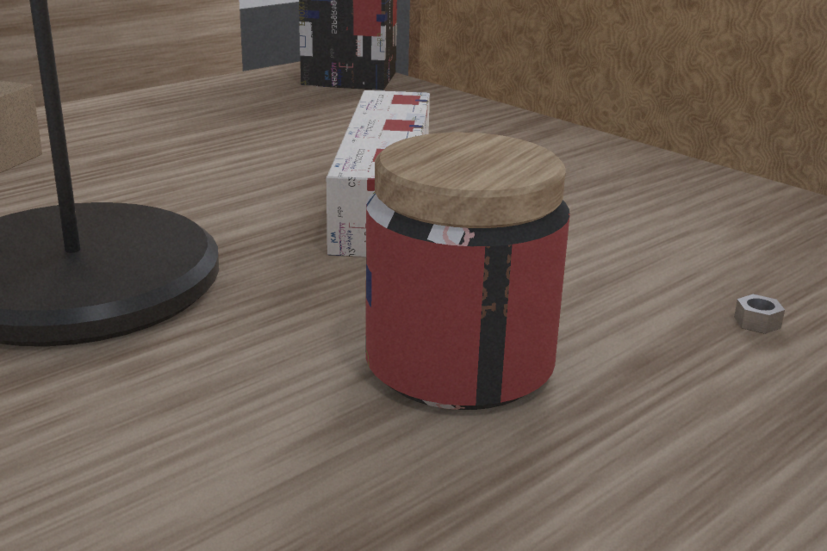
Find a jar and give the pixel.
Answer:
(464, 268)

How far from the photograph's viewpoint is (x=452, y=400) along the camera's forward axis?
1.291ft

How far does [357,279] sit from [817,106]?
0.440 metres

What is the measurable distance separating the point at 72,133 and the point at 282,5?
5371mm

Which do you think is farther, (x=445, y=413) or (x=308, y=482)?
(x=445, y=413)

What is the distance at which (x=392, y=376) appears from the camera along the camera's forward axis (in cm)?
40.2

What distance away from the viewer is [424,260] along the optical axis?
0.372 m

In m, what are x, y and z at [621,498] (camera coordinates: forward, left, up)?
(0.353, -0.074, -0.079)

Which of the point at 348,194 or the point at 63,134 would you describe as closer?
the point at 63,134

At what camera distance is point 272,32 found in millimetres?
5157

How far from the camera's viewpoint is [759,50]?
0.781 m

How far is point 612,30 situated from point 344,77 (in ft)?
0.792

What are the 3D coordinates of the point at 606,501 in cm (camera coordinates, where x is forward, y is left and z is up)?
(35.1, -6.8, -8.0)

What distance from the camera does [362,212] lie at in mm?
524

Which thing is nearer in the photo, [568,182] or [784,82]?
[568,182]

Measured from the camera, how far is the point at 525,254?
372 mm

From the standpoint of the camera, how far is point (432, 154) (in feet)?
1.303

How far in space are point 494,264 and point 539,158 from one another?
54 mm
